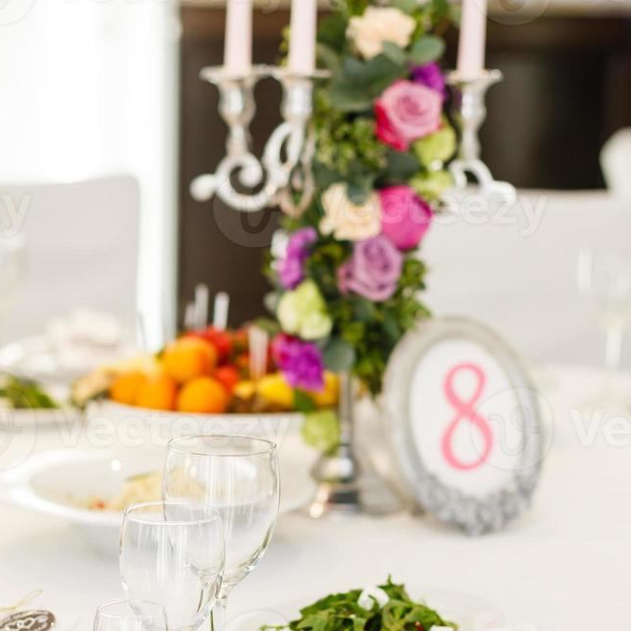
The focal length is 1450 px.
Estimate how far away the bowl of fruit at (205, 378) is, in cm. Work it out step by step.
Opposite edges: (76, 383), (338, 428)
Physical size: about 34.2 cm
Size in pixels = sqrt((338 - 76)^2 + (428 - 383)^2) = 266 px
Depth = focal length * physical size / size in pixels = 1450 * 34.2 / 266 = 186.4 cm
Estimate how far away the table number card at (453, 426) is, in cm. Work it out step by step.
Opposite edges: (463, 317), (463, 531)
Physical size: about 25.5 cm
Size in pixels = 531 - 317 = 214 px
Depth = focal length * physical size / size in pixels = 1450 * 25.5 / 214 = 172.8 cm
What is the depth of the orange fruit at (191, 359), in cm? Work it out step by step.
Opposite edges: (159, 358), (217, 358)
Physical size: about 7.5 cm
Size in pixels = 217 - 159 = 58 px
Depth = focal length * physical size / size in pixels = 1450 * 7.5 / 58 = 187.5 cm
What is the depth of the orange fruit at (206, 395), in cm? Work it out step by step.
Opposite edges: (177, 395), (230, 395)
Physical size: about 6.6 cm
Size in pixels = 230 - 177 = 53 px
Depth = focal length * physical size / size in pixels = 1450 * 6.6 / 53 = 180.6 cm
